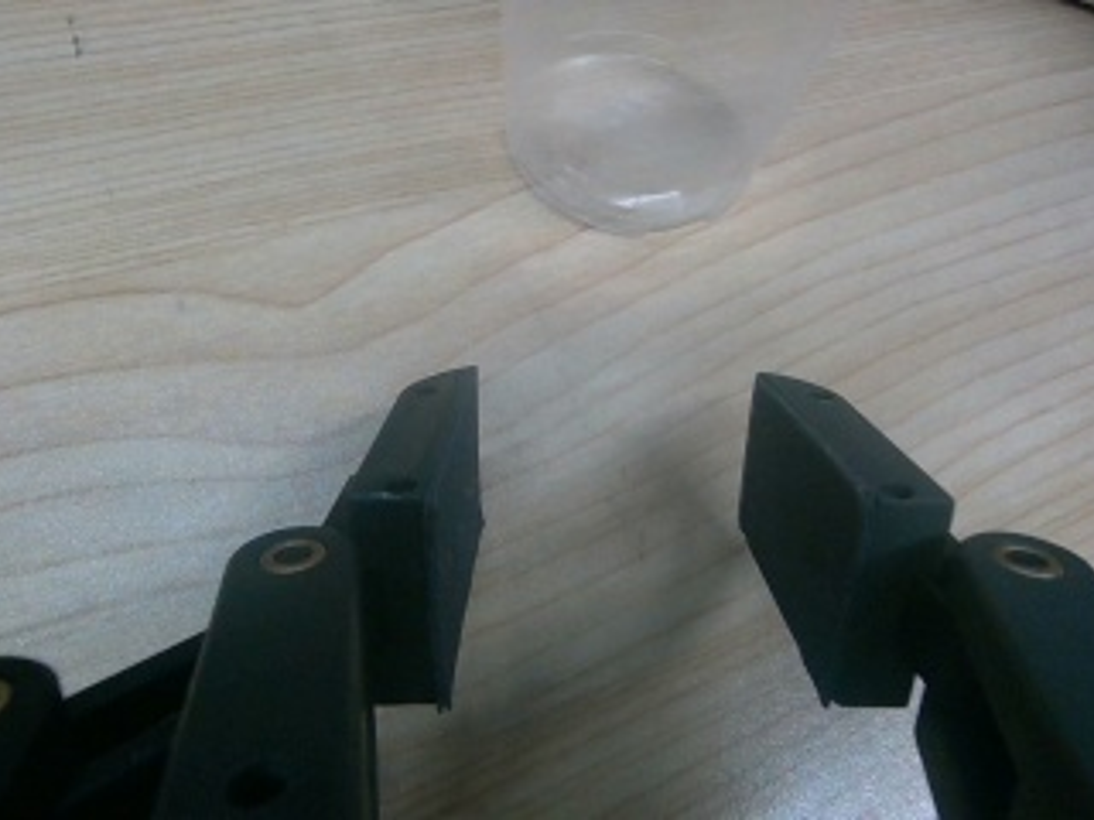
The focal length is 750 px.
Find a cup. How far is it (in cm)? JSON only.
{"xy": [654, 83], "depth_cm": 15.6}
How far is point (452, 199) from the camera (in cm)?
13.6
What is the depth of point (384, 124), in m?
0.142
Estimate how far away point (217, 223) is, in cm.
12.9
